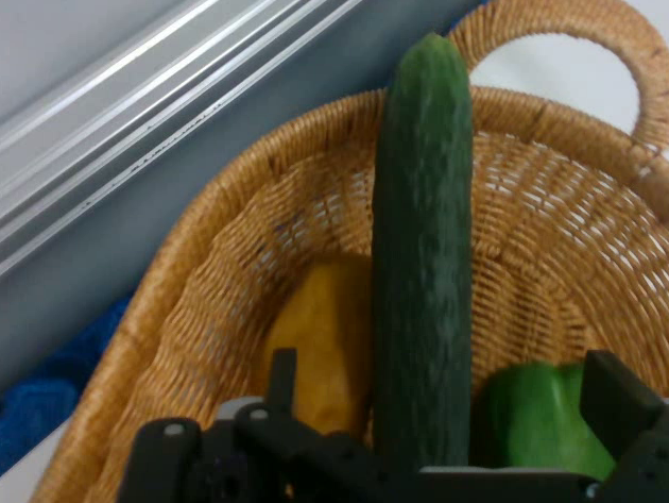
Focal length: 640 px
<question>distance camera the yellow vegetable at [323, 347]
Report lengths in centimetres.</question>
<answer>I'd say 26.1 centimetres.</answer>
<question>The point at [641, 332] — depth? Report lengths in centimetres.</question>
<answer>About 31.2 centimetres from the camera.</answer>
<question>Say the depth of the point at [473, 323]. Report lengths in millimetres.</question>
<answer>It's about 325 millimetres away.</answer>
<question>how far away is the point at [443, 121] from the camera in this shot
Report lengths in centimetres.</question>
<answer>Looks like 24.2 centimetres.</answer>
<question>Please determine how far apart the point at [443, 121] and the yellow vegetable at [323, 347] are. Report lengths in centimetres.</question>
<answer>Roughly 10.1 centimetres.</answer>
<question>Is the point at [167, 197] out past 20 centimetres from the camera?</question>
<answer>yes</answer>
